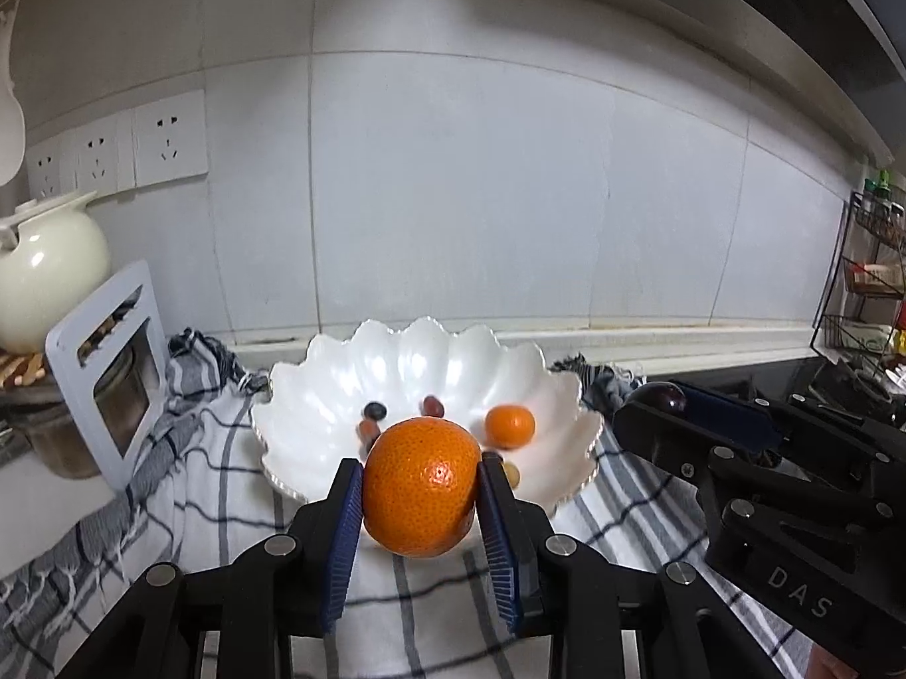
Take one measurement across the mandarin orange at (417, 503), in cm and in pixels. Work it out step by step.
True size: about 4.3 cm
Endpoints: (412, 557), (427, 416)
Apparent size = sqrt((427 - 412)^2 + (557 - 416)^2) = 142 px
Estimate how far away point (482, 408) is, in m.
0.413
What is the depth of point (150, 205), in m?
0.340
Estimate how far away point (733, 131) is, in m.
0.373
